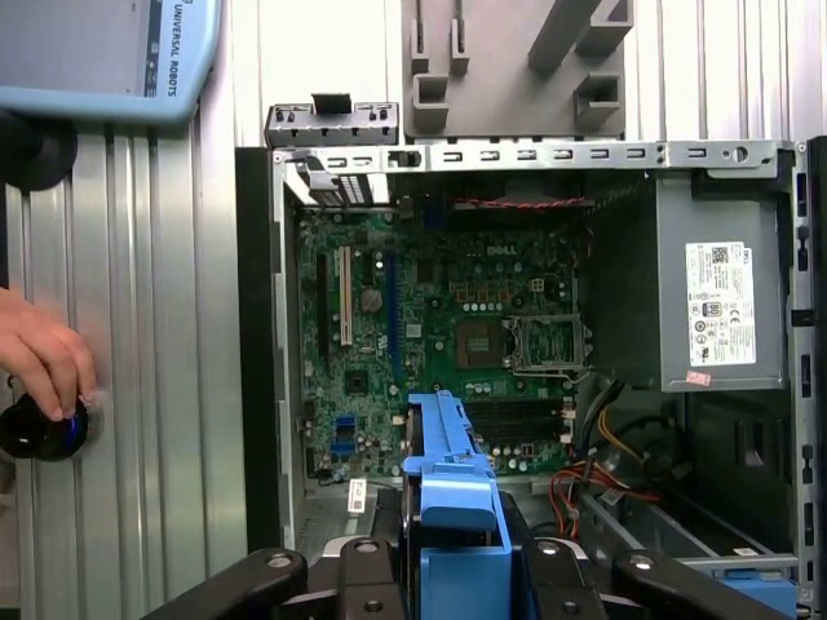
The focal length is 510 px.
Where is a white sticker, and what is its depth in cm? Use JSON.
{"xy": [719, 268], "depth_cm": 32.0}
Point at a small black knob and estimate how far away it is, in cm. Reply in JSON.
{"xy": [30, 435], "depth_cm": 42.2}
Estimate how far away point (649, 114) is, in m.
0.48
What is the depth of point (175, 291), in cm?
47.0
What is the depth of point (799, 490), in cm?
31.2
